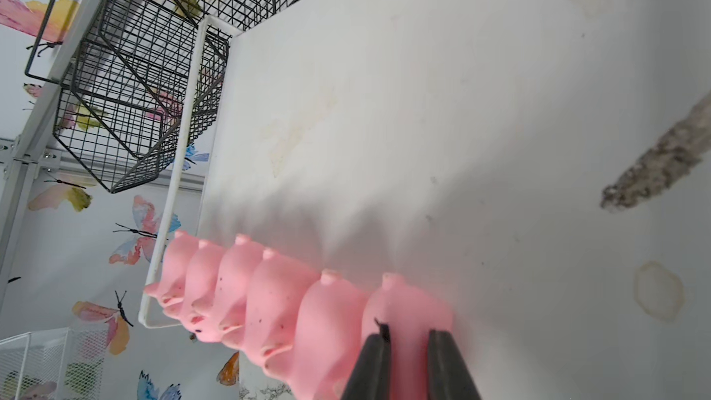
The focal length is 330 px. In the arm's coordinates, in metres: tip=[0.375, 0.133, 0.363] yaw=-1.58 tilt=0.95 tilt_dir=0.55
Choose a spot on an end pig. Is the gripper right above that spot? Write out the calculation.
End pig: pixel (405, 312)
Where the gripper would land: (402, 355)
Error right in the picture ≈ 0.002 m
Error up in the picture ≈ 0.011 m
Picture right, in the arm's axes = (cos(yaw), sin(yaw)) = (cos(-1.58), sin(-1.58)) = (-0.009, -1.000)
Picture up, in the arm's axes = (-sin(yaw), cos(yaw)) = (1.000, -0.009)
Move = error right × picture right + error up × picture up = 0.002 × (-0.009, -1.000) + 0.011 × (1.000, -0.009) = (0.011, -0.002) m
Target = tip + move = (0.375, 0.133) + (0.011, -0.002) = (0.386, 0.131) m
Distance to move = √(0.011² + (-0.002)²) = 0.011 m
Lined up (within 0.02 m)? 0.011 < 0.02, so yes
